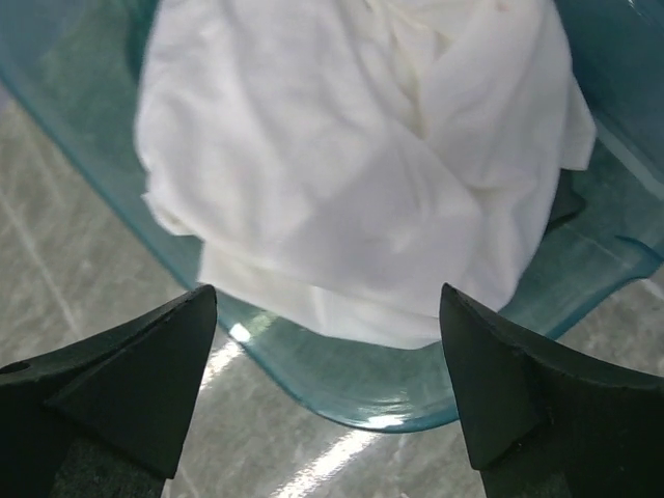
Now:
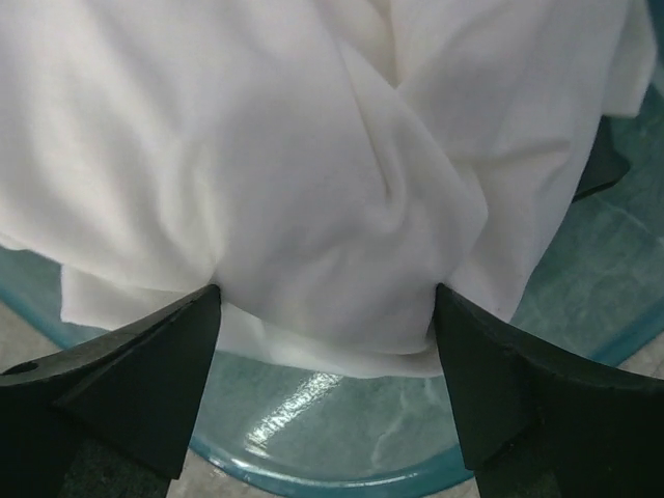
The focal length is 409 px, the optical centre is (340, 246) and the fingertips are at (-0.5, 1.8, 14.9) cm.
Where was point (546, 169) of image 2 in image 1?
[521, 193]
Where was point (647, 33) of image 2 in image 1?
[588, 119]
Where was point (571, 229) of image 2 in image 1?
[554, 255]
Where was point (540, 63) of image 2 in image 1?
[514, 132]
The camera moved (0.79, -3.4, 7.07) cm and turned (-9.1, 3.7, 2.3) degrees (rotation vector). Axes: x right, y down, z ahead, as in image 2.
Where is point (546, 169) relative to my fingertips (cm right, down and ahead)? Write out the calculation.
Same point in image 1: (521, 193)
Lens distortion: small
Without the rotation = (521, 193) rotated by (9.1, -3.7, -2.3) degrees = (492, 120)
Disparity in x = 492 - 546 = -54 px
Pixels from centre = 492 - 340 = 152 px
Depth = (focal length * move right - pixels from centre * move ahead) / disparity = (409 * 0.79 - 152 * 7.07) / (-54) = (323.11 - 1074.64) / (-54) = -751.53 / (-54) = 13.9 cm
Right of the camera = (x - centre x) * depth / focal length = (546 - 340) * 13.9 / 409 = 7.0 cm
Down from the camera = (y - centre y) * depth / focal length = (169 - 246) * 13.9 / 409 = -2.6 cm
From the fingertips = (right, down, depth) - fingertips = (7.0, -2.6, 13.9) - (-0.5, 1.8, 14.9) = (7.5, -4.4, -1.0) cm
Is that point where the fingertips would close? no
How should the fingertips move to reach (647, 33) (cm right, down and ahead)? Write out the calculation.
Same point in image 1: (588, 119)
Lens distortion: small
Without the rotation = (588, 119) rotated by (9.1, -3.7, -2.3) degrees = (561, 40)
Disparity in x = 561 - 647 = -86 px
Pixels from centre = 561 - 340 = 221 px
Depth = (focal length * move right - pixels from centre * move ahead) / disparity = (409 * 0.79 - 221 * 7.07) / (-86) = (323.11 - 1562.47) / (-86) = -1239.36 / (-86) = 14.4 cm
Right of the camera ≈ 11.0 cm
Down from the camera ≈ -7.6 cm
From the fingertips = (right, down, depth) - fingertips = (11.0, -7.6, 14.4) - (-0.5, 1.8, 14.9) = (11.5, -9.4, -0.5) cm
Is that point where the fingertips would close? no
